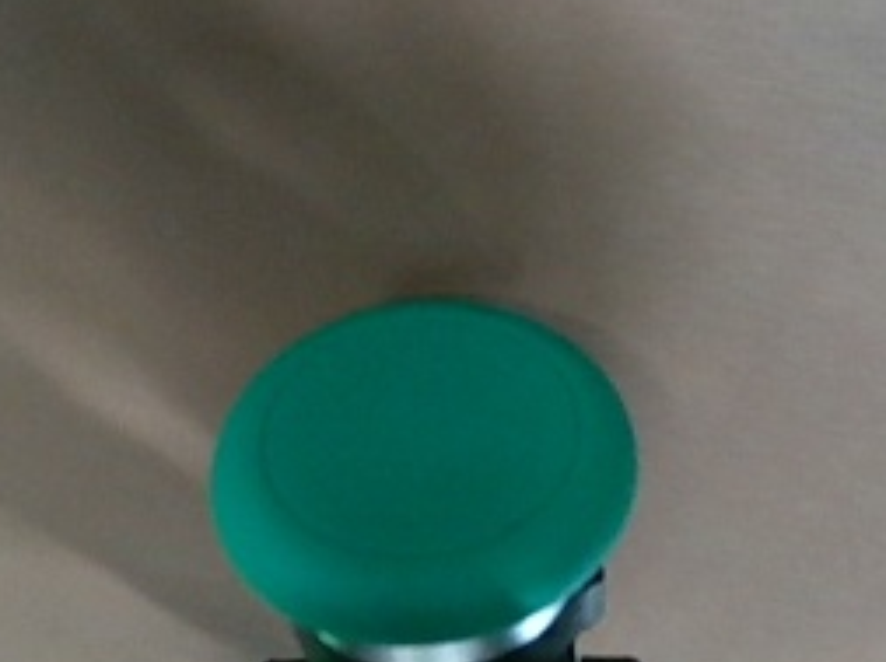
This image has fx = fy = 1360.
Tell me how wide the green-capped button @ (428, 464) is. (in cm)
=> about 3.9 cm
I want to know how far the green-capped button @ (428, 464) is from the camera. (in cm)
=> about 12.4 cm
